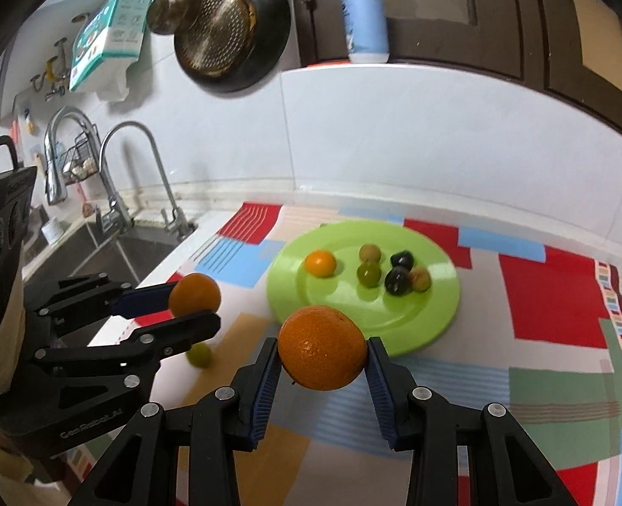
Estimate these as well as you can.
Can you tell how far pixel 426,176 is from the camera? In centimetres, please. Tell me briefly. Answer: Along the camera's viewing axis, pixel 426,176 is 34.8 cm out.
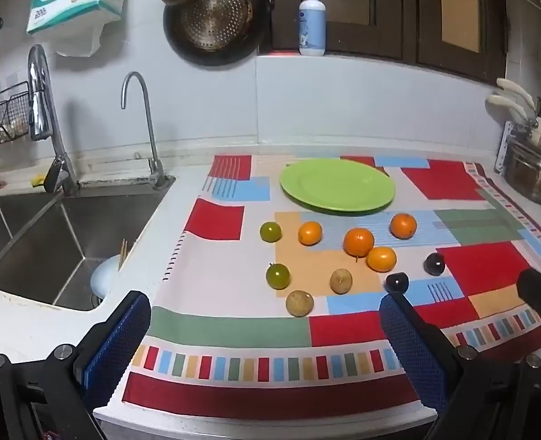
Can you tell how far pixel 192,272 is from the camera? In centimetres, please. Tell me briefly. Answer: Along the camera's viewing axis, pixel 192,272 is 33.4 cm out.
